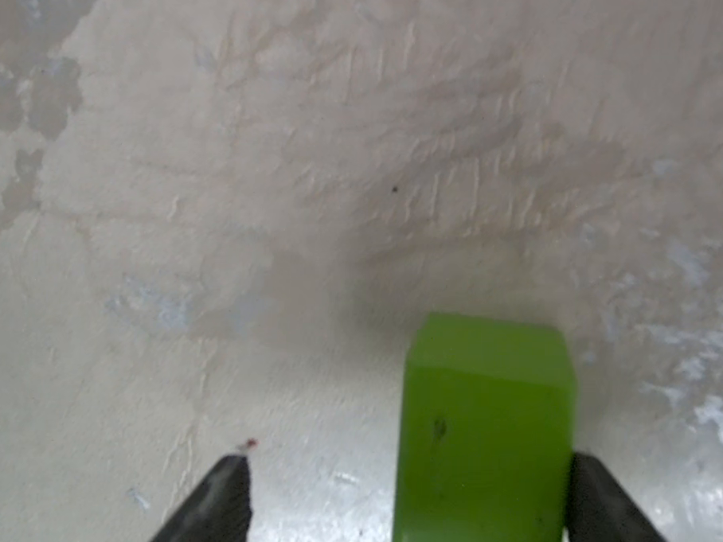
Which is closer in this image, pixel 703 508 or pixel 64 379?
pixel 703 508

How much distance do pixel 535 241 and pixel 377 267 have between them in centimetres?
3.6

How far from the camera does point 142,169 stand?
0.446ft

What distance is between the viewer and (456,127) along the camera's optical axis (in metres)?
0.11

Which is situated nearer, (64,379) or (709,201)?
(709,201)

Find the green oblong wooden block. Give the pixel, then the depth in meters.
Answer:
(484, 462), 0.095 meters

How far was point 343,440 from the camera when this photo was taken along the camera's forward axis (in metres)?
0.14

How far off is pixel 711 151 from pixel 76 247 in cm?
15.1

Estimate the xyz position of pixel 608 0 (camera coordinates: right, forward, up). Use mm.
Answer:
(51, 101, 52)

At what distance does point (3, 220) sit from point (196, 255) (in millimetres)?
55

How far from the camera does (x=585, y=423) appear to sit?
0.392ft

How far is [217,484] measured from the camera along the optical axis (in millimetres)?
92

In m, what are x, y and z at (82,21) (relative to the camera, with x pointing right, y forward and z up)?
(-0.069, 0.133, 0.058)

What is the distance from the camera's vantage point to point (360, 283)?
12.7 cm

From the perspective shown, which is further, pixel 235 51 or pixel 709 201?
pixel 235 51

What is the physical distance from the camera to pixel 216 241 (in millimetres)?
134

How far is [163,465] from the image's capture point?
0.15 meters

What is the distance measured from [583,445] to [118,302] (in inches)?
4.55
